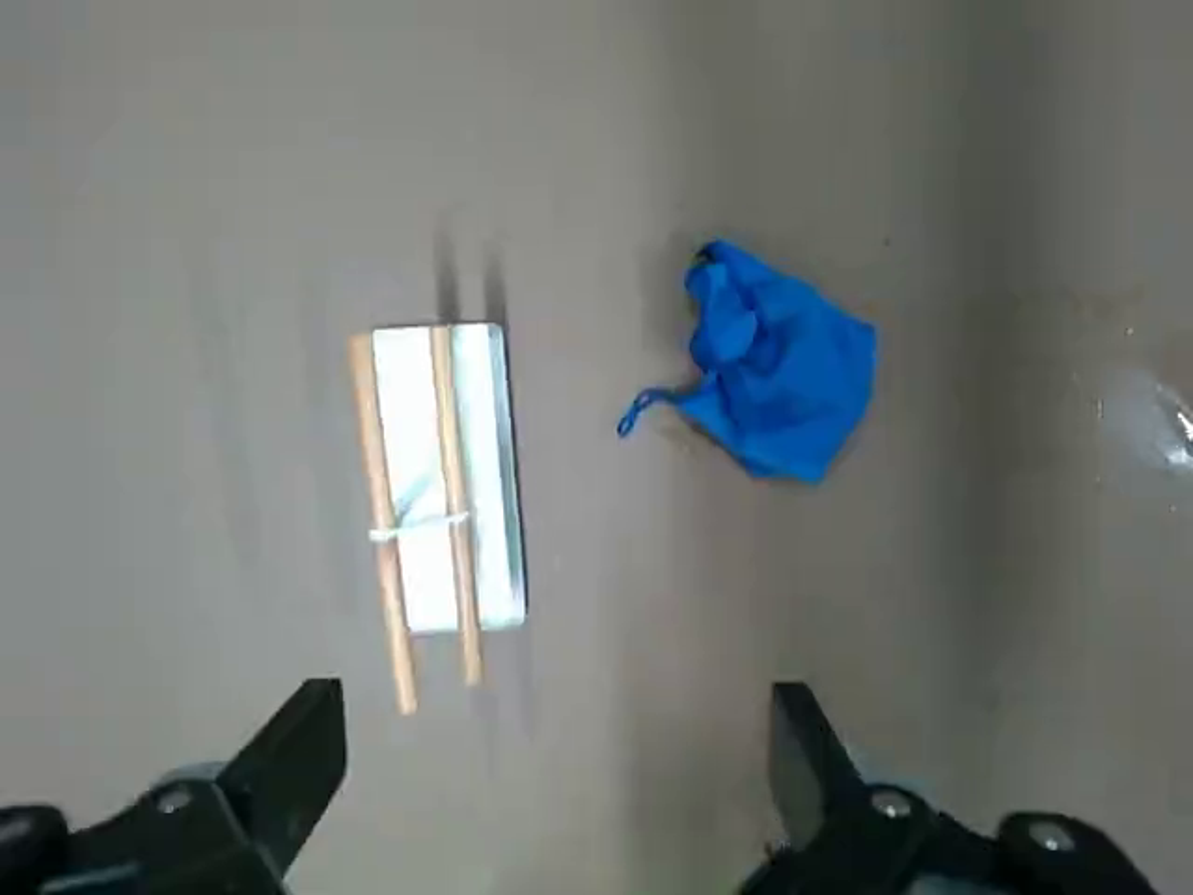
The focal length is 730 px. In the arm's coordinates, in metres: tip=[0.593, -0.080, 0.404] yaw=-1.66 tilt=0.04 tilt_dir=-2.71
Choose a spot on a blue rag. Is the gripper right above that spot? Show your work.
Blue rag: pixel (785, 362)
Going straight down, the gripper lands at: (586, 437)
Gap right in the image ~ 0.144 m
Gap up in the image ~ 0.057 m
Image right, in the arm's axes = (cos(yaw), sin(yaw)) = (cos(-1.66), sin(-1.66)) = (-0.089, -0.996)
Image up, in the arm's axes = (-sin(yaw), cos(yaw)) = (0.996, -0.089)
Move = gap right * image right + gap up * image up = 0.144 * (-0.089, -0.996) + 0.057 * (0.996, -0.089) = (0.044, -0.148) m
Goal = tip + move = (0.593, -0.080) + (0.044, -0.148) = (0.637, -0.228) m
Length of the move = sqrt(0.044**2 + (-0.148)**2) = 0.154 m
Lined up (within 0.02 m)? 0.154 >= 0.02, so no
